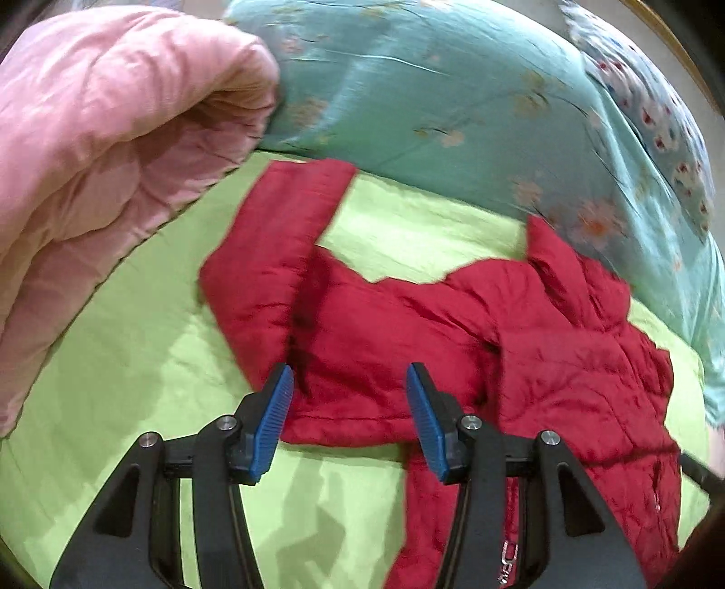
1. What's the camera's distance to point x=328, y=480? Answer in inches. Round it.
roughly 6 inches
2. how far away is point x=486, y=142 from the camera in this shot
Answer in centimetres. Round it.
roughly 31 centimetres
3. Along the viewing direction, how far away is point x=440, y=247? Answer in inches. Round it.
roughly 13 inches
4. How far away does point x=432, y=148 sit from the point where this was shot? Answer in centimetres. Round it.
roughly 34 centimetres
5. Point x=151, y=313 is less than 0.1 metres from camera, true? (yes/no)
no
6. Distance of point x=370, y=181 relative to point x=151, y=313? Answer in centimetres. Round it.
roughly 33 centimetres
